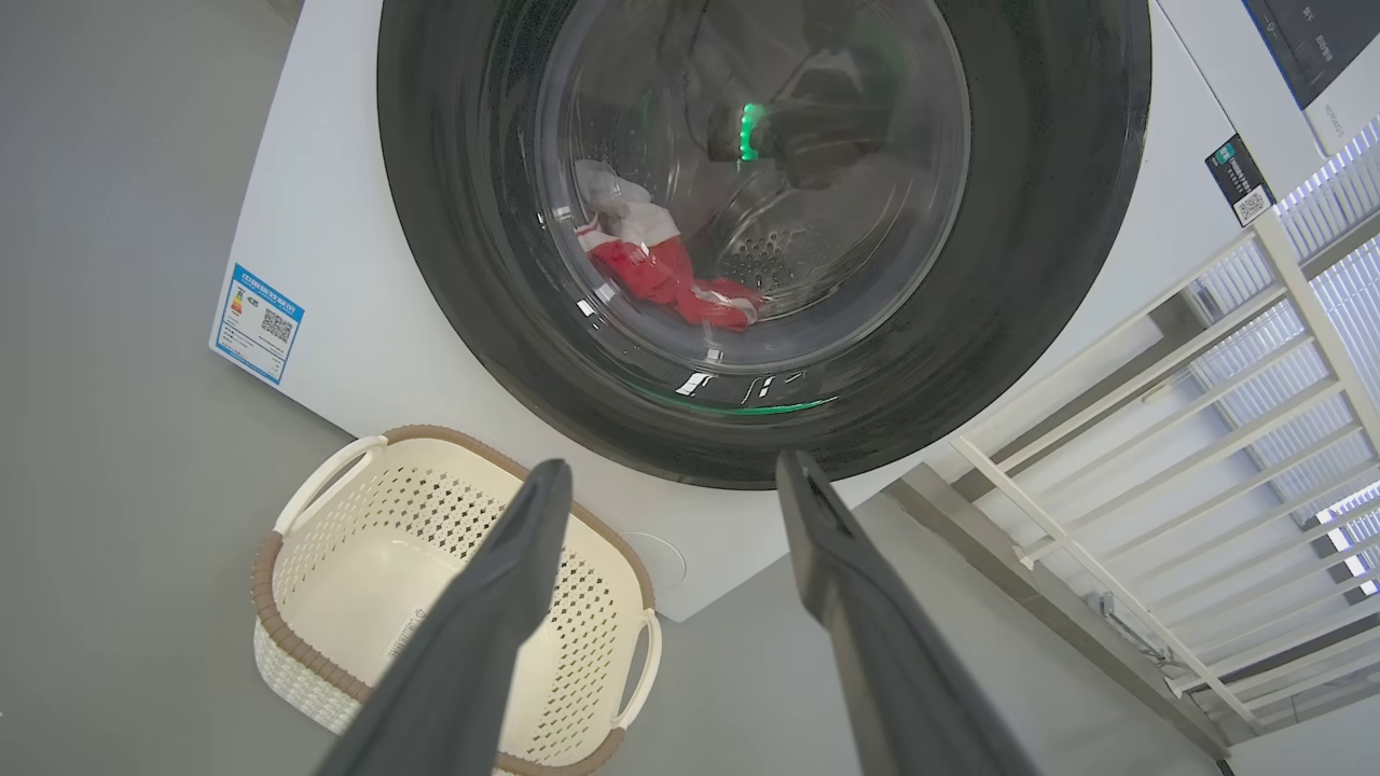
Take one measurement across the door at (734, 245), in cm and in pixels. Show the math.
Actual size ~ 47.0 cm
Endpoints: (410, 245), (1112, 245)
Apparent size = 1112 - 410 = 702 px
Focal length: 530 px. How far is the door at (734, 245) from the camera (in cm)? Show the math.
Depth = focal length * actual size / apparent size = 530 * 47.0 / 702 = 35.5 cm
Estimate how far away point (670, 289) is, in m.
0.48
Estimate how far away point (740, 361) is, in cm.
44.5
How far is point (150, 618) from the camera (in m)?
0.35
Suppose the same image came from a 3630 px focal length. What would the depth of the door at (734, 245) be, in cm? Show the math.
Depth = focal length * actual size / apparent size = 3630 * 47.0 / 702 = 243.0 cm
